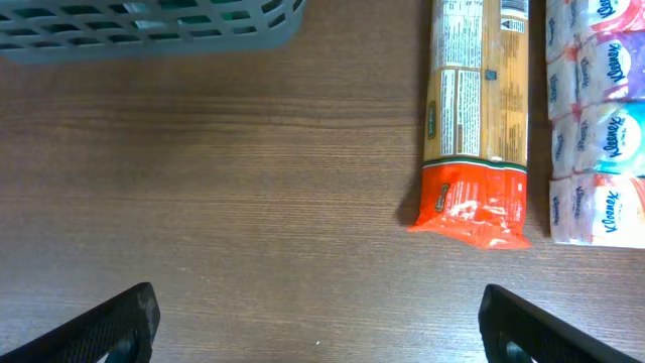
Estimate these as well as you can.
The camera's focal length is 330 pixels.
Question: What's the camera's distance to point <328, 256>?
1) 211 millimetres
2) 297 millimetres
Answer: 2

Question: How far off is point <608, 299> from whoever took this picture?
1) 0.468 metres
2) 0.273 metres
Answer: 2

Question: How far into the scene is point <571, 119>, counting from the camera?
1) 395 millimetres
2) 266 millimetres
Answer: 2

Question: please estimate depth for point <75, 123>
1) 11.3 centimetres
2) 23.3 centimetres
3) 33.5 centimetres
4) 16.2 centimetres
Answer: 3

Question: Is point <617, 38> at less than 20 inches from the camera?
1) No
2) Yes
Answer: 2

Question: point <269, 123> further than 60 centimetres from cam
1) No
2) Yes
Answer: 1

